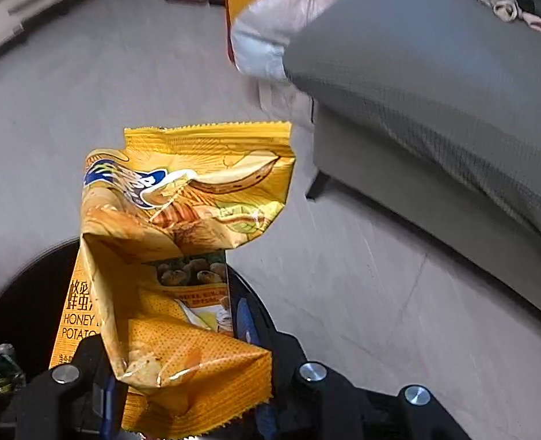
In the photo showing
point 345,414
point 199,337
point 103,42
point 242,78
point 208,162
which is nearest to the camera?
point 345,414

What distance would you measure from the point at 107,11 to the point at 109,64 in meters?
0.713

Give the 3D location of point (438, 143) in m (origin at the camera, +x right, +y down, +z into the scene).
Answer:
(0.239, -0.102, 0.448)

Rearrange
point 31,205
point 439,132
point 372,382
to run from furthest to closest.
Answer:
point 31,205
point 372,382
point 439,132

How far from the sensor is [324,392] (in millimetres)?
73

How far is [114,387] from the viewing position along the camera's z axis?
0.239 ft

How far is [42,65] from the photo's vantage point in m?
1.246

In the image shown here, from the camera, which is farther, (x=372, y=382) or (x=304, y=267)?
(x=304, y=267)

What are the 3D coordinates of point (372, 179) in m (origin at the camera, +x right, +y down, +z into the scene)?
(0.196, -0.075, 0.656)

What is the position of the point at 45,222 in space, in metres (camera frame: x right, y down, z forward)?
(-0.555, 0.007, 0.758)

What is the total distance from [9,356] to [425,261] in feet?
2.515

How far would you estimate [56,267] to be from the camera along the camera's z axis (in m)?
0.238

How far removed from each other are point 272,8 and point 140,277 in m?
0.775

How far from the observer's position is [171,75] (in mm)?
1118

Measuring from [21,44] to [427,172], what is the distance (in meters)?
2.035

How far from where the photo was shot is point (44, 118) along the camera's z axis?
1.009 meters

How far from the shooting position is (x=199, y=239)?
3.92 inches

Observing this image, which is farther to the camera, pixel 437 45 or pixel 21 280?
pixel 437 45

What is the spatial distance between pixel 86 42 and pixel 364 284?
1546 mm

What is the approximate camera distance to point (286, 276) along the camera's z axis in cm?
70.5

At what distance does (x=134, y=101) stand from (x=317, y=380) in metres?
1.138

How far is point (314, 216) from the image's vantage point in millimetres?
791

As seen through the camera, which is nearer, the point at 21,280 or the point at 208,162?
the point at 208,162
